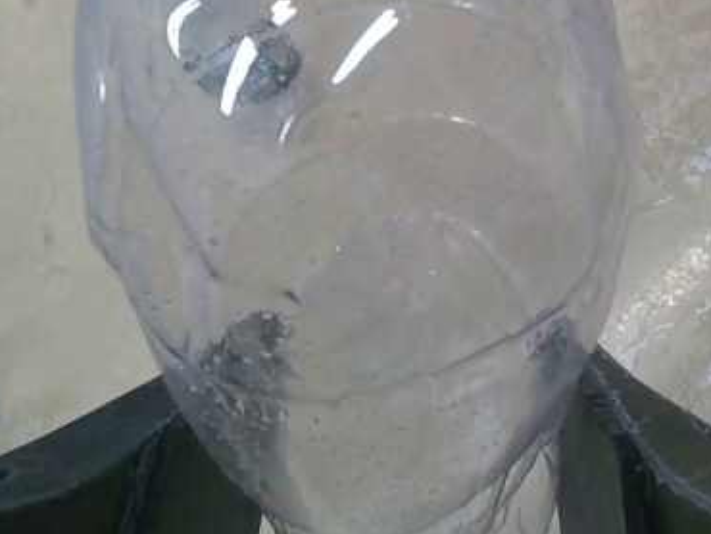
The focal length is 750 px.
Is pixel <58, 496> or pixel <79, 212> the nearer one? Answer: Pixel <58, 496>
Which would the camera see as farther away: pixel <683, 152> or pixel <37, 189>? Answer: Pixel <37, 189>
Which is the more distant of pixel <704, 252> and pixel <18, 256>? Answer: Pixel <18, 256>
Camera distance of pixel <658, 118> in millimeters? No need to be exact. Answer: Around 385mm
